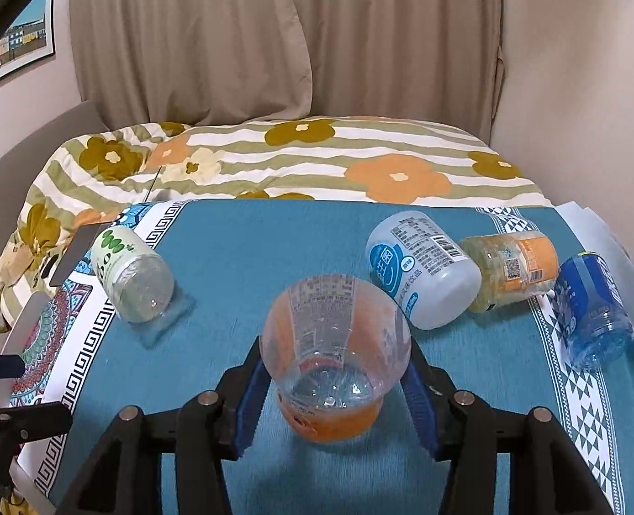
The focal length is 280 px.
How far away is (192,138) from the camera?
3.375 feet

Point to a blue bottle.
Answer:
(593, 308)

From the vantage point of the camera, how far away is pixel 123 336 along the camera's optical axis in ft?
0.67

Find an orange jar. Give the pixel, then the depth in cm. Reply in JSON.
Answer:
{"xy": [509, 272], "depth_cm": 16.3}

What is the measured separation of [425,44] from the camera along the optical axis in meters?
0.95

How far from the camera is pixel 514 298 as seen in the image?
17.2 cm

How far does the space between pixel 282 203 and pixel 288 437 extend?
25.4 centimetres

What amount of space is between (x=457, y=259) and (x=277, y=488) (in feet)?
0.59

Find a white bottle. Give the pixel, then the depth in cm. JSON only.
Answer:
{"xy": [423, 276], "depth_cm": 16.4}

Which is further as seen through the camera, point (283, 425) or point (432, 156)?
point (432, 156)

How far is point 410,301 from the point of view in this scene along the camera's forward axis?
6.67 inches

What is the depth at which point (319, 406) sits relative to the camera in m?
0.08

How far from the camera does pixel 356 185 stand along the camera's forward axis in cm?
70.4

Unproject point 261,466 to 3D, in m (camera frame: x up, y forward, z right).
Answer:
(-0.124, 0.132, -0.036)

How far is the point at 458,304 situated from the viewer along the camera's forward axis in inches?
6.80

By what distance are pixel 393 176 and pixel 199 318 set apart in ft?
2.14

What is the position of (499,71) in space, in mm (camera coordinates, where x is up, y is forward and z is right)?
(875, 870, 809)

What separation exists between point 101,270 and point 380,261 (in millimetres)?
231

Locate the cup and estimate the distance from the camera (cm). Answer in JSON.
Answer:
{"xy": [335, 364], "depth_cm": 8.4}

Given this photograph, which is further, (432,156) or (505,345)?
(432,156)

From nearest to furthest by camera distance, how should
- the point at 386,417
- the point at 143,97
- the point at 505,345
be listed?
1. the point at 386,417
2. the point at 505,345
3. the point at 143,97
